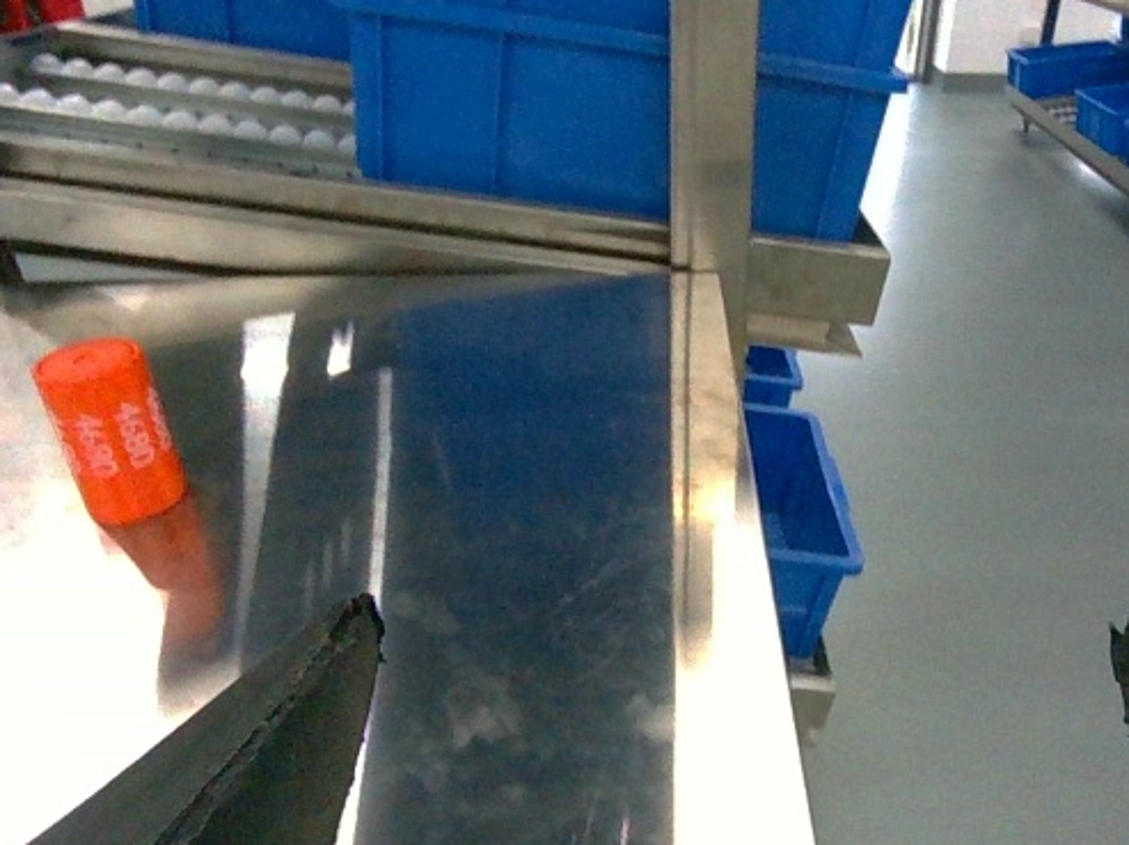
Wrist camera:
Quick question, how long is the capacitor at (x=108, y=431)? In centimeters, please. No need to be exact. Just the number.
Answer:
9
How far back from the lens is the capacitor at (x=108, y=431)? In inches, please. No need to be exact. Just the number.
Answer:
17
